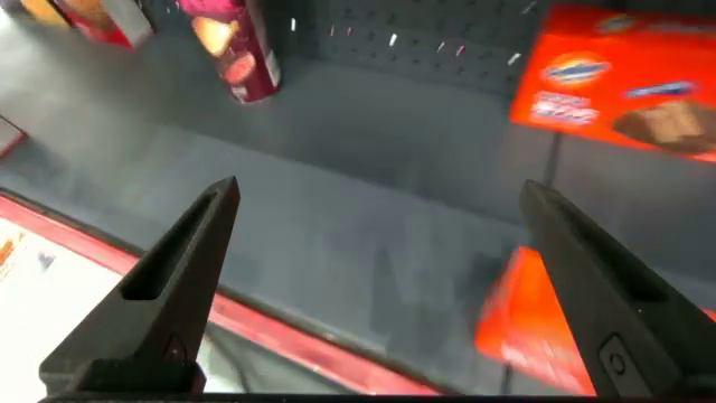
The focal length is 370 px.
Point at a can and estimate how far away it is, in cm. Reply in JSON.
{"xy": [227, 20], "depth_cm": 34.9}
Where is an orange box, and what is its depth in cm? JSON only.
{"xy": [618, 87], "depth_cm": 31.5}
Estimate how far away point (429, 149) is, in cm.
38.2
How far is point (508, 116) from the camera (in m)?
0.390
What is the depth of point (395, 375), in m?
0.283
